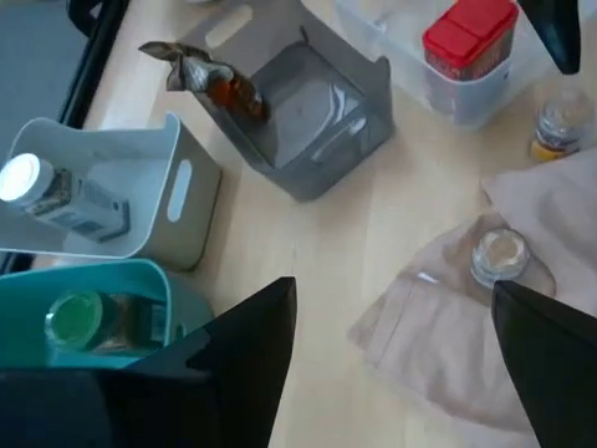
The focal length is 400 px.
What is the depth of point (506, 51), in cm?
32.9
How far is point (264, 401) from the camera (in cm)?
8.1
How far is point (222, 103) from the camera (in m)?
0.400
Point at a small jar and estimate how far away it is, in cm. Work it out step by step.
Location: (64, 199)
Edge pixels: (53, 225), (75, 175)
Size in pixels = √((75 − 53)² + (225 − 175)²) = 55 px
Real size ≈ 5.1 cm
Distance = focal length × real size ÷ size in pixels = 400 × 5.1 ÷ 55 = 37.1 cm
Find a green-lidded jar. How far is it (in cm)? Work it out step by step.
Location: (100, 322)
Edge pixels: (103, 353), (107, 294)
Size in pixels = √((107 − 103)² + (353 − 294)²) = 59 px
Real size ≈ 4.2 cm
Distance = focal length × real size ÷ size in pixels = 400 × 4.2 ÷ 59 = 28.5 cm
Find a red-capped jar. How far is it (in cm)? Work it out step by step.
Location: (467, 41)
Edge pixels: (423, 40), (511, 40)
Size in pixels = 511 − 423 = 88 px
Real size ≈ 7.1 cm
Distance = focal length × real size ÷ size in pixels = 400 × 7.1 ÷ 88 = 32.3 cm
